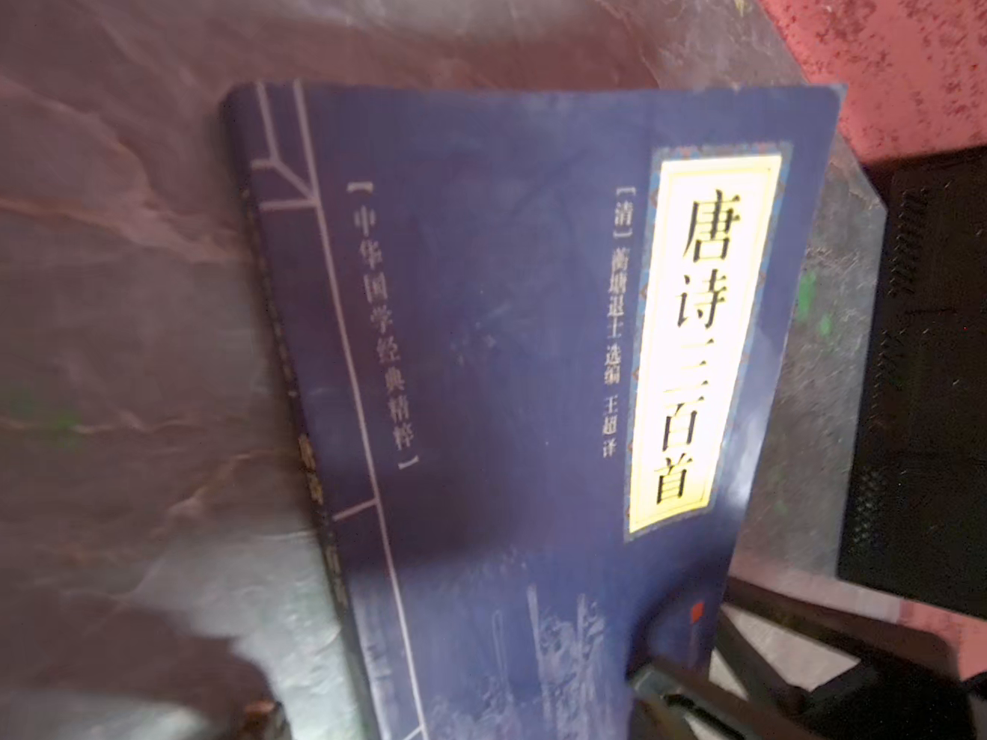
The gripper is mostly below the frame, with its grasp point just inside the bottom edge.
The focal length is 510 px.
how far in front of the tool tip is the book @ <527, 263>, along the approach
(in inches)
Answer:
2.0 in
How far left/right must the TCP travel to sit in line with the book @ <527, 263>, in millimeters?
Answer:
right: 15 mm
